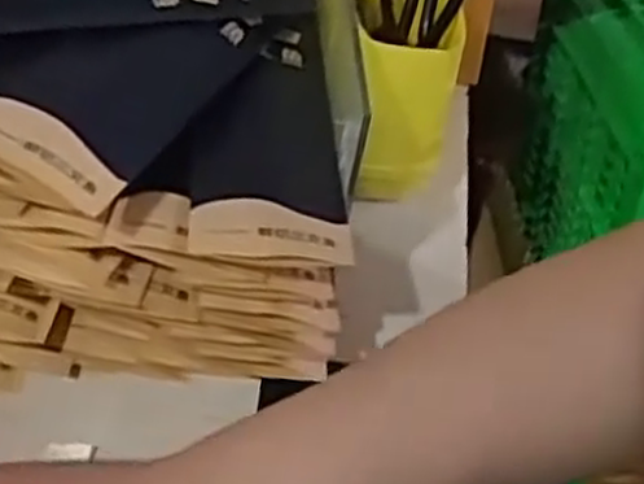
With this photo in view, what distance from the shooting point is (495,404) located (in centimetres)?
36.2

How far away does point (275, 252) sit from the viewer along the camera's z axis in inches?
17.61

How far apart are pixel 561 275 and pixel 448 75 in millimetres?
169

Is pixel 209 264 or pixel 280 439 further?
pixel 209 264

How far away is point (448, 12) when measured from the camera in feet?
1.84

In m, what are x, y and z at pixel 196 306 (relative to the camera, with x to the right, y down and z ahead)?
(-0.058, 0.030, 0.470)

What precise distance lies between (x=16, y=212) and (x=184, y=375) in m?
0.12

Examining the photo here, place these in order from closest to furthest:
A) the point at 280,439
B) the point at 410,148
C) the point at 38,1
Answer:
1. the point at 280,439
2. the point at 38,1
3. the point at 410,148

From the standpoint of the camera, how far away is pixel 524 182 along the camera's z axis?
39.76 inches

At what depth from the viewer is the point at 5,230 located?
1.489 ft

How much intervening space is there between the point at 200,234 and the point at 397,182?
17.8cm

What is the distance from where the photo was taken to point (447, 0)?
1.855ft

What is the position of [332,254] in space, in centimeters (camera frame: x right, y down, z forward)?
(0.5, 0.6, 44.9)

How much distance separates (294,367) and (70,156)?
0.509 ft

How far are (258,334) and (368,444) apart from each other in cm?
13.1

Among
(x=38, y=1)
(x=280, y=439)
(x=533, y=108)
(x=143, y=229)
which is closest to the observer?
(x=280, y=439)

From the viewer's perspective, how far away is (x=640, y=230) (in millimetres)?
396

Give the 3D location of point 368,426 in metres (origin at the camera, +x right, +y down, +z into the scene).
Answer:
(0.017, 0.065, 0.366)

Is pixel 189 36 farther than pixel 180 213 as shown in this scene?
Yes

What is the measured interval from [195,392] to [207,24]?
192mm

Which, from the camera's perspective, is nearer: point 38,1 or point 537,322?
point 537,322

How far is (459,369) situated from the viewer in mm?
377

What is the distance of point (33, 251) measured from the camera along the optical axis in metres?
0.46
